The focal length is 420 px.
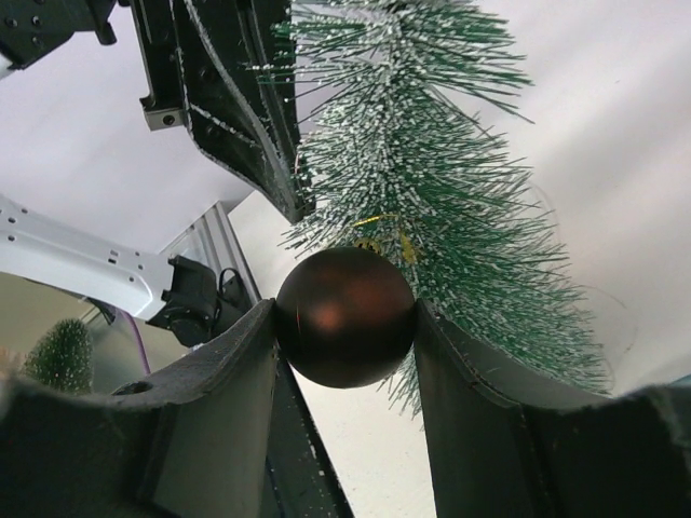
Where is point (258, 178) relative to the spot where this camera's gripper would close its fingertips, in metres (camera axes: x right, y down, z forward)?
(-0.044, -0.058, 0.058)

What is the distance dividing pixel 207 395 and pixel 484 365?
0.177 feet

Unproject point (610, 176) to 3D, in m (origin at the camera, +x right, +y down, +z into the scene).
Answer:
(0.273, -0.089, 0.438)

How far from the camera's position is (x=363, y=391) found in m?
0.467

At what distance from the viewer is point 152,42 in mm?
189

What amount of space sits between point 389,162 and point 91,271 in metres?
0.387

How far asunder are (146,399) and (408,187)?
0.132 metres

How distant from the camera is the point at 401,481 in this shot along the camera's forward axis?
401mm

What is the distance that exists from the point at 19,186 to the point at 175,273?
37.0 cm

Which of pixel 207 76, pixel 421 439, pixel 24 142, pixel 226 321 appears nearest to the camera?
pixel 207 76

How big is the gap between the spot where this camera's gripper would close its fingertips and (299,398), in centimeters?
39.0

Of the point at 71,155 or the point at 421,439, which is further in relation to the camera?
the point at 71,155

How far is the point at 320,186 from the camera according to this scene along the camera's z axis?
180 mm

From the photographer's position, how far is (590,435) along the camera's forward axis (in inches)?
1.70

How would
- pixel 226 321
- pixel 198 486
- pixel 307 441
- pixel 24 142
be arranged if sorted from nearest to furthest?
pixel 198 486
pixel 307 441
pixel 226 321
pixel 24 142

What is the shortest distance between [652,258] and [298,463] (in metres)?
0.411

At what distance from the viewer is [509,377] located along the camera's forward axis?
80 mm

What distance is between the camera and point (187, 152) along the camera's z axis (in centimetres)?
73.1

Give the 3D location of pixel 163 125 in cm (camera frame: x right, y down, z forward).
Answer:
(-9.9, -7.2, 22.2)

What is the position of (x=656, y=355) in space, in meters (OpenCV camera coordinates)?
(0.254, 0.078, 0.346)

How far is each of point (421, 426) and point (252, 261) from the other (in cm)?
38.2

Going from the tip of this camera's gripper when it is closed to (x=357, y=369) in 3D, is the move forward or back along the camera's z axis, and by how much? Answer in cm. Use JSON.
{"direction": "back", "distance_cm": 1.9}

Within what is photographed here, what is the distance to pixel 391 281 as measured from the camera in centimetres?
13.6

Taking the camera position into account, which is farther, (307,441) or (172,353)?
(172,353)

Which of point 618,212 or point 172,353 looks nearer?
point 618,212

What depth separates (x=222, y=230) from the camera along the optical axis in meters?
0.750

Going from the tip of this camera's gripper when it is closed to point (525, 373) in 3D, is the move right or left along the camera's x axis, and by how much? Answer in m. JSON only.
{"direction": "right", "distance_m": 0.036}
